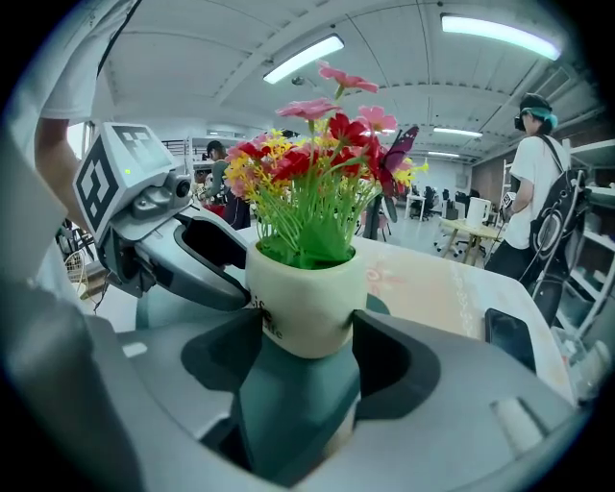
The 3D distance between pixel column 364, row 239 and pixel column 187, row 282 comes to 15 inches.
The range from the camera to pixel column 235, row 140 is 84 inches.
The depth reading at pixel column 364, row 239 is 15 inches.
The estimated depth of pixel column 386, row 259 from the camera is 11 inches.
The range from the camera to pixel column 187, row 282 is 3 inches.
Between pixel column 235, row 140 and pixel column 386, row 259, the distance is 117 inches.
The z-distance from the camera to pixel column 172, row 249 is 3 inches.
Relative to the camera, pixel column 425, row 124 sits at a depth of 106 inches.
